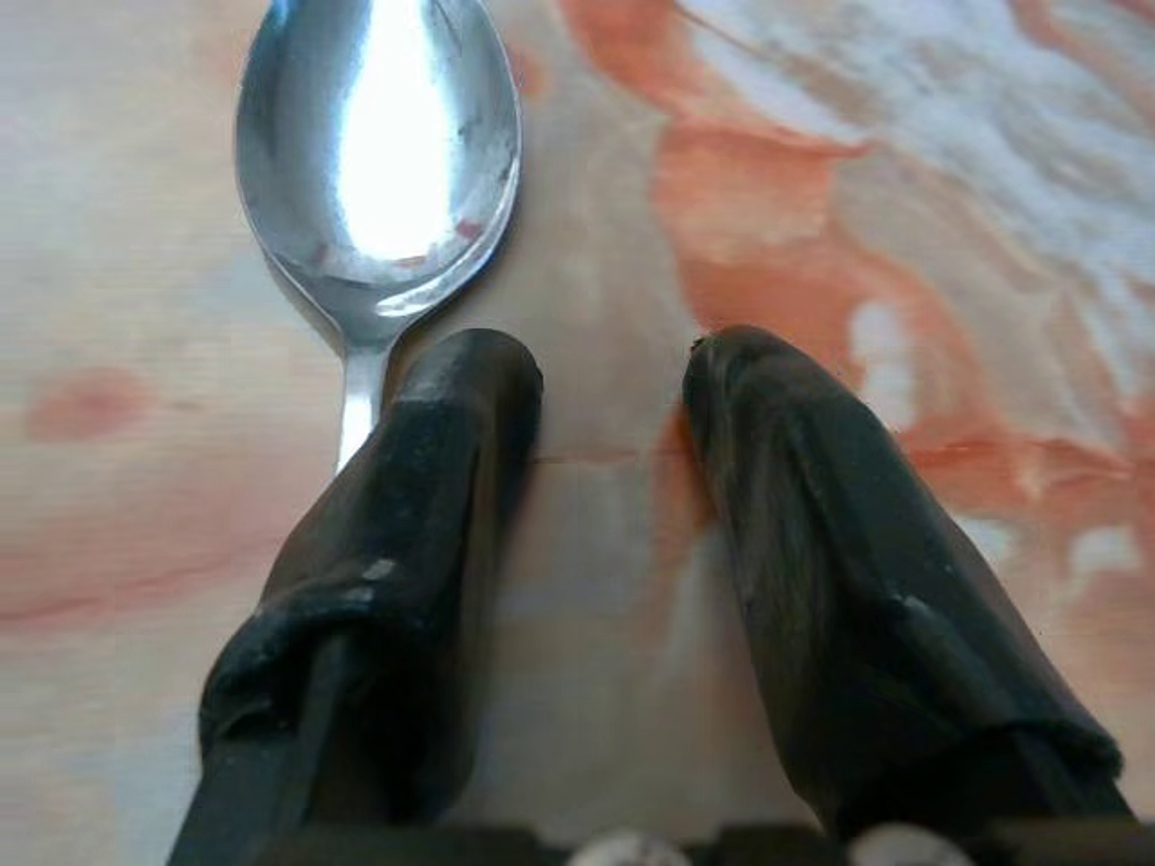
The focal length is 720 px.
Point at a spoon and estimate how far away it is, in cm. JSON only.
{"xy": [379, 116], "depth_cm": 11.4}
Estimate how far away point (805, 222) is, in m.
0.135
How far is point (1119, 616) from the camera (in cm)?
11.2
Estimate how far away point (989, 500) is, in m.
0.118
